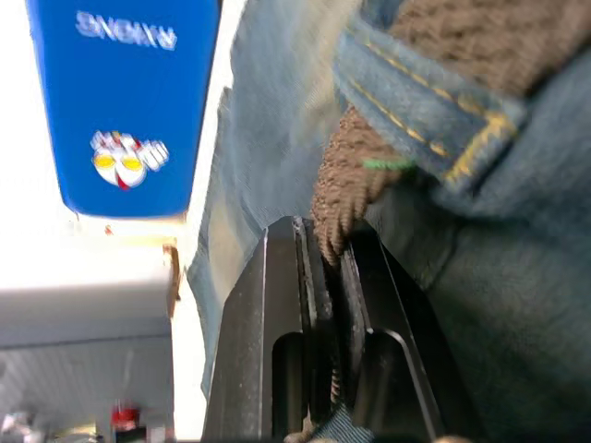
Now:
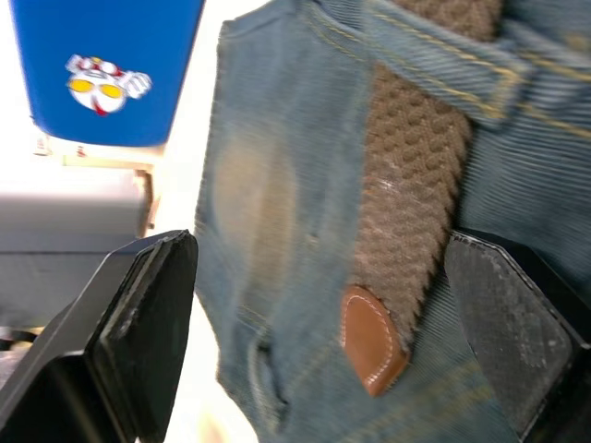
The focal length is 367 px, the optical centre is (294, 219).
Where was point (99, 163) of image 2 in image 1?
[126, 240]
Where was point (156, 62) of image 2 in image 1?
[171, 130]
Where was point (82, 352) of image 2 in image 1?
on the gripper
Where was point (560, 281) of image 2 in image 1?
on the gripper
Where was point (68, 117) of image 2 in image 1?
[94, 194]
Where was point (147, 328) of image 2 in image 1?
on the gripper
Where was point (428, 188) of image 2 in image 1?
moved
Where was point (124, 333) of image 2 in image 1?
on the gripper
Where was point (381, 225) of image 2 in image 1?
moved
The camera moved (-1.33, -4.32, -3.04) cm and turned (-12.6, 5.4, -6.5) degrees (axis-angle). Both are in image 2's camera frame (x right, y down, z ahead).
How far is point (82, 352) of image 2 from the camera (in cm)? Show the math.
Same point in image 1: it moves with the camera, so can't triangulate
Depth by eye ≈ 5.3 cm
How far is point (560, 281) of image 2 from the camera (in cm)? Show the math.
Same point in image 1: it moves with the camera, so can't triangulate
Depth by eye ≈ 6.3 cm
